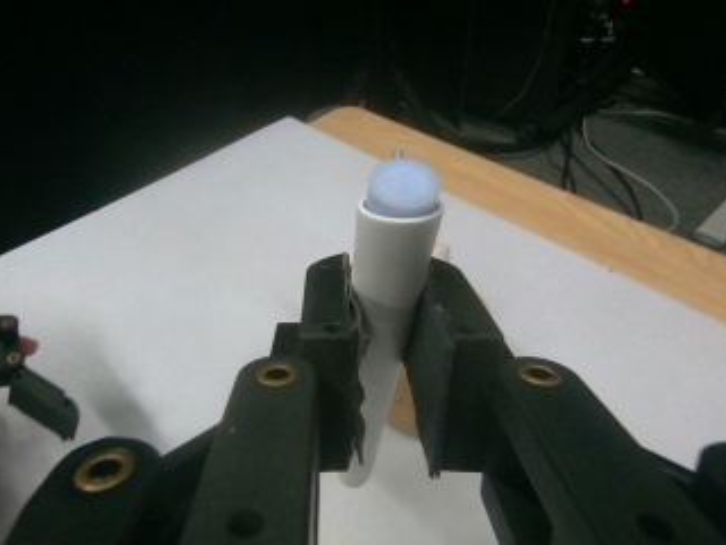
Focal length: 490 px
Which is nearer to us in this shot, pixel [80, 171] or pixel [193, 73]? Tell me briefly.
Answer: Pixel [80, 171] is in front.
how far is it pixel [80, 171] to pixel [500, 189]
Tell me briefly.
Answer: About 0.704 meters apart.
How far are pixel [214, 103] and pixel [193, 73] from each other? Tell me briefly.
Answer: That's roughly 0.076 meters.
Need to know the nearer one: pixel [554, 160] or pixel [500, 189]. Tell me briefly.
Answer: pixel [500, 189]
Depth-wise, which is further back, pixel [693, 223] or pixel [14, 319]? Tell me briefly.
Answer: Pixel [693, 223] is further.
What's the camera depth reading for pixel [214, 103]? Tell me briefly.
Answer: About 1.010 meters from the camera.
